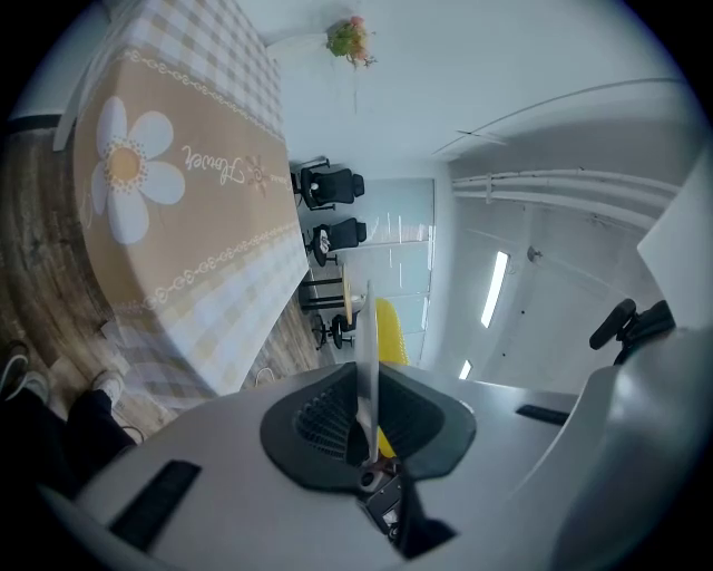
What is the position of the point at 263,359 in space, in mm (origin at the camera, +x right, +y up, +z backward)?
(-893, -725, -1350)

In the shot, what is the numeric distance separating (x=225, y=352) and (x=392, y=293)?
3.243 metres

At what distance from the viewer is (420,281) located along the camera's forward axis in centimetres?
327.1

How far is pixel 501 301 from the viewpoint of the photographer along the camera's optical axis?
2516 millimetres

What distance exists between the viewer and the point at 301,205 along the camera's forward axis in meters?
2.512

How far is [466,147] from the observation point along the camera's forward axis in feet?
5.128

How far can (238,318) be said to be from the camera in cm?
26.9

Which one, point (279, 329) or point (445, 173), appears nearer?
point (279, 329)

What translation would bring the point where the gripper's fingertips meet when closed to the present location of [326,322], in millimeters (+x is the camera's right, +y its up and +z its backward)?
(-693, -806, -3279)

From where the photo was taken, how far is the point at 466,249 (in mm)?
2996

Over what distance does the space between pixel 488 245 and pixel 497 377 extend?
9.576 ft

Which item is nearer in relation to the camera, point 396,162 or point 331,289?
point 396,162

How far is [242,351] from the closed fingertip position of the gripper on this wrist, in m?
0.282

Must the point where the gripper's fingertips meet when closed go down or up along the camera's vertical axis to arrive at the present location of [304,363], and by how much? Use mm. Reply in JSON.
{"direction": "down", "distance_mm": 1158}

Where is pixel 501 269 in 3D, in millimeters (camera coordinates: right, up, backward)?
(1891, 162, -1849)

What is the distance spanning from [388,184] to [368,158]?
580 mm

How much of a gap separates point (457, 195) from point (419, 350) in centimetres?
369.4

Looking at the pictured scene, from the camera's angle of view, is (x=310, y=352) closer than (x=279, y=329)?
No

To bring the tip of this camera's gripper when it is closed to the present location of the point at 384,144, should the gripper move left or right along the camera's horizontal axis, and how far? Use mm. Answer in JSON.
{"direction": "right", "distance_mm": 268}

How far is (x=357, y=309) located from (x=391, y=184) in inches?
94.09

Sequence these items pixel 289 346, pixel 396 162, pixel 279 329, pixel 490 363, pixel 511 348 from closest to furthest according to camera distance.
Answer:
pixel 279 329, pixel 289 346, pixel 396 162, pixel 511 348, pixel 490 363

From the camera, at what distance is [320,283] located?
105.10 inches

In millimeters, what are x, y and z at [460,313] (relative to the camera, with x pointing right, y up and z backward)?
(2357, -761, -3560)

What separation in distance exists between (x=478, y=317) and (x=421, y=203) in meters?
2.674

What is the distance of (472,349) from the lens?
3.429 meters

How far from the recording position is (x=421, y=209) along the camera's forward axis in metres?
2.691

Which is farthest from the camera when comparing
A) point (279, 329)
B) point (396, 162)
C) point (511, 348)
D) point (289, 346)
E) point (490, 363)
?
point (490, 363)
